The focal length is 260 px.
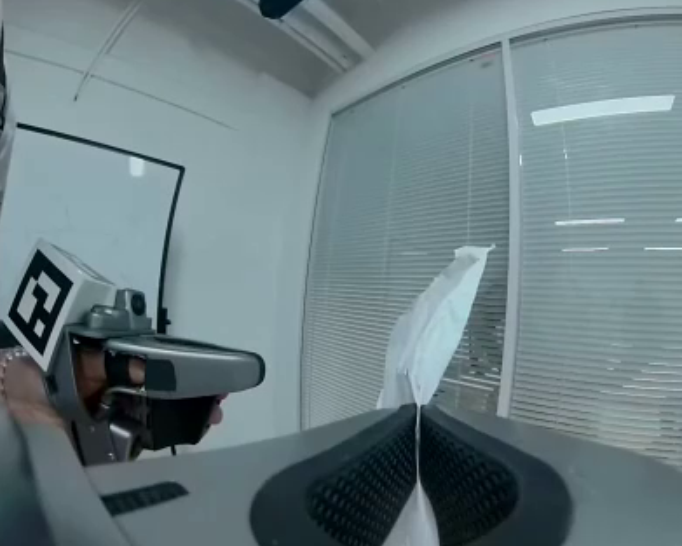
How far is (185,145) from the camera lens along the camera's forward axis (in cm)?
137.7

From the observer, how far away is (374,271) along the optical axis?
1179mm

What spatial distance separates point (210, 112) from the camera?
1428mm

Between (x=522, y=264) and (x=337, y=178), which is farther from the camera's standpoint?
(x=337, y=178)

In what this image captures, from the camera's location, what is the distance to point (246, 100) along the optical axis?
1.539 meters

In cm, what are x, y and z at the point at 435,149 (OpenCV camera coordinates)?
(38.2, -53.8, 100.9)

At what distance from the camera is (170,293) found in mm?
1350

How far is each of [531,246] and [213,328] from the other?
1577 millimetres

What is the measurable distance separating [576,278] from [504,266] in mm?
232

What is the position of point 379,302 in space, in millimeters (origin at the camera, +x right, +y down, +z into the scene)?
(163, 130, 1132)

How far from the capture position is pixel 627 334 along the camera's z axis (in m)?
0.436

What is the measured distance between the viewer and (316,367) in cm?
141.5

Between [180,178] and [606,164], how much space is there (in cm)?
170.6

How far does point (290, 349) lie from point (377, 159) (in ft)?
3.879

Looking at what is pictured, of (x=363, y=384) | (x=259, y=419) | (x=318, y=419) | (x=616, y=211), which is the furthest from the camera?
(x=259, y=419)

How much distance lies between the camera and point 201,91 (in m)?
1.391

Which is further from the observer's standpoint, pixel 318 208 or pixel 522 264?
pixel 318 208

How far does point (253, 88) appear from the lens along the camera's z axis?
1554 mm

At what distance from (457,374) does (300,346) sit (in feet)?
3.170

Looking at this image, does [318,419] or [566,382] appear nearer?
[566,382]

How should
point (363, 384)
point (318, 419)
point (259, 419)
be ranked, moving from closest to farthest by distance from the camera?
1. point (363, 384)
2. point (318, 419)
3. point (259, 419)

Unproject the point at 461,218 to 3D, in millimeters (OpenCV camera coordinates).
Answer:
(435, -203, 883)

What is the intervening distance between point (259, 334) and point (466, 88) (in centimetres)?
170.7
